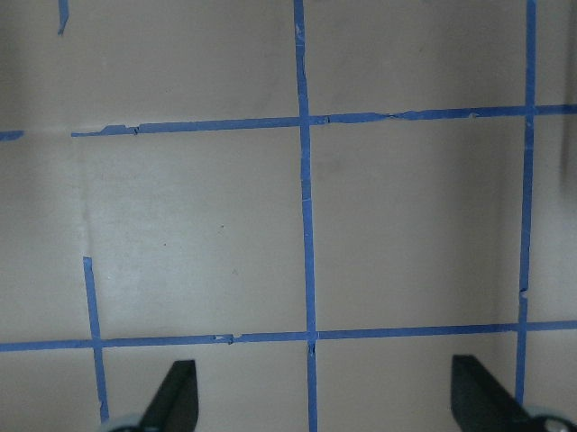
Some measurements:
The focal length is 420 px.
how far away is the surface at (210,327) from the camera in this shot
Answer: 0.475 m
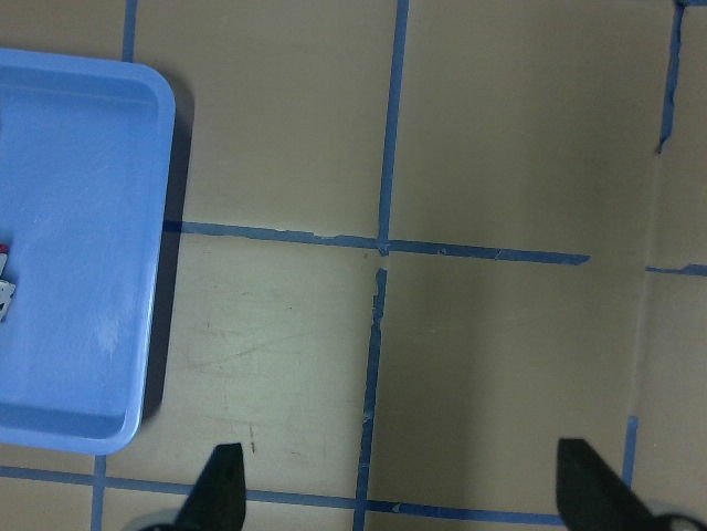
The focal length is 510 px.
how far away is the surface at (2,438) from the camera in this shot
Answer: 0.440 m
